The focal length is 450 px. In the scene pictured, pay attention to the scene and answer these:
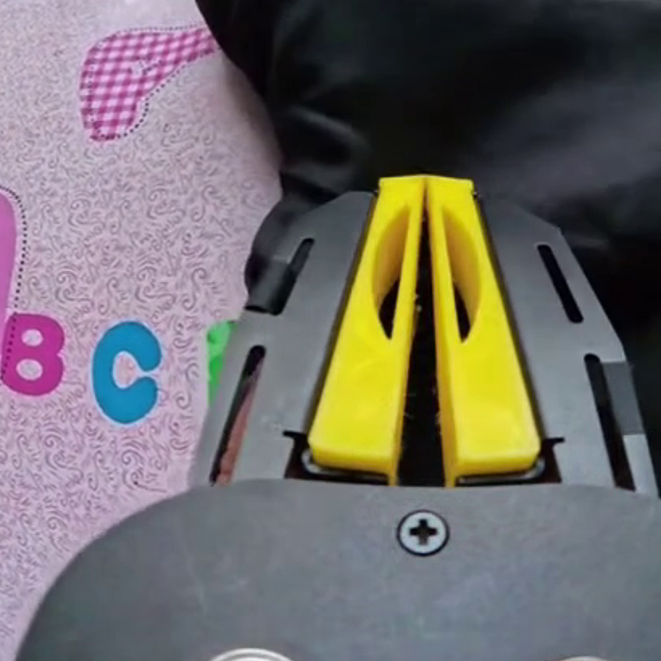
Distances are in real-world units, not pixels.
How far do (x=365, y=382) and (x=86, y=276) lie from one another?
196mm

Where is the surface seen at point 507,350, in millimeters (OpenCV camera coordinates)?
(31, 5, 77)

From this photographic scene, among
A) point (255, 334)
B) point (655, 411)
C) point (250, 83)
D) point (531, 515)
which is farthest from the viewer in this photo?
point (250, 83)

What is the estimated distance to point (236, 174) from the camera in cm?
20.9

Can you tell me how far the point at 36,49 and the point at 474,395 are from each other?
368mm

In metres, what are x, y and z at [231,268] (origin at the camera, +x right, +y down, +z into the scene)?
(-0.044, -0.026, 0.199)

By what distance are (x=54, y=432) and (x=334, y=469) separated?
0.648 feet

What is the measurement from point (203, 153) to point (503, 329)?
18.8 cm

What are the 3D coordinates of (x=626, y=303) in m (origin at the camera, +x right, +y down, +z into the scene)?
(0.130, -0.005, 0.176)

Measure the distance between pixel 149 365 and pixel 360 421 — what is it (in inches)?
5.99

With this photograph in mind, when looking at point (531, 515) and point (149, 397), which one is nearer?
point (531, 515)

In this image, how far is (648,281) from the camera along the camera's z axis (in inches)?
6.73

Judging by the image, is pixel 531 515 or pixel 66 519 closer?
pixel 531 515

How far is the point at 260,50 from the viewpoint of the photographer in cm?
18.2

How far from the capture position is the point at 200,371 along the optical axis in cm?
19.2

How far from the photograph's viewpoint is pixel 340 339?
3.28 inches

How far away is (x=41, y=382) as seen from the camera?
214mm

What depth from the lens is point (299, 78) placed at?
6.54 inches

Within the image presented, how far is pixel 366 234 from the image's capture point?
0.100 m

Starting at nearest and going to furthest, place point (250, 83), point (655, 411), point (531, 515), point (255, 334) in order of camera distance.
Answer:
point (531, 515), point (255, 334), point (655, 411), point (250, 83)

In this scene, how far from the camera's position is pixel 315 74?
164mm

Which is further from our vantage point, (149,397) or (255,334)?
(149,397)

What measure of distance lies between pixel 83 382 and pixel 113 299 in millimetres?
44
